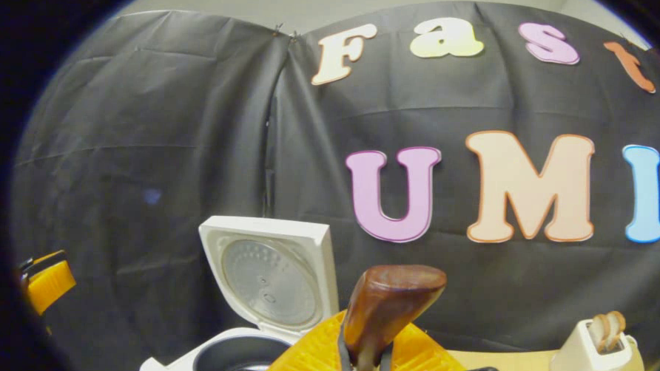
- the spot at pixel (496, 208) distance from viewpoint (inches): 18
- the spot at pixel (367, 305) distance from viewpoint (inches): 3
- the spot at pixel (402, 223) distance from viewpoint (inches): 23
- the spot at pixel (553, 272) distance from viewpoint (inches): 13
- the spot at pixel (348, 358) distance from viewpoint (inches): 3
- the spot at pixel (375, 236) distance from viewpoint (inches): 25
